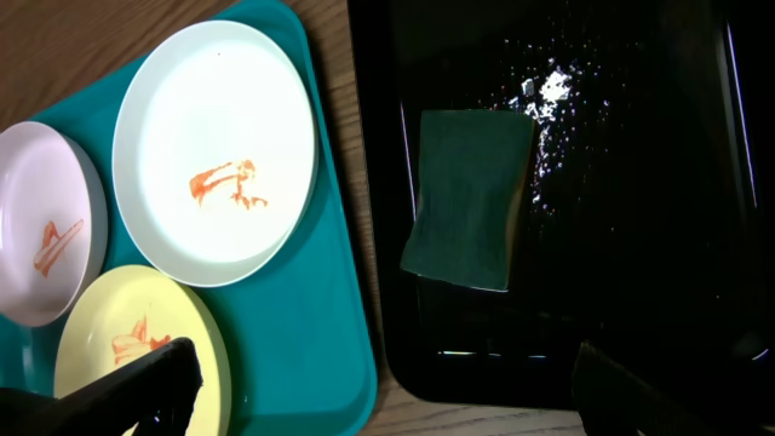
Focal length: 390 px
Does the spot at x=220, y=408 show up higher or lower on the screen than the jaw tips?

Lower

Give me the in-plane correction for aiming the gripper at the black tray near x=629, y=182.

Right: 12.3 cm; up: 0.5 cm

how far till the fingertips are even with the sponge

Approx. 11.5 cm

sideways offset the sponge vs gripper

Right: 4.2 cm

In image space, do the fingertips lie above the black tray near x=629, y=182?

No

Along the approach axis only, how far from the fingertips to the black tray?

Approx. 11.5 cm

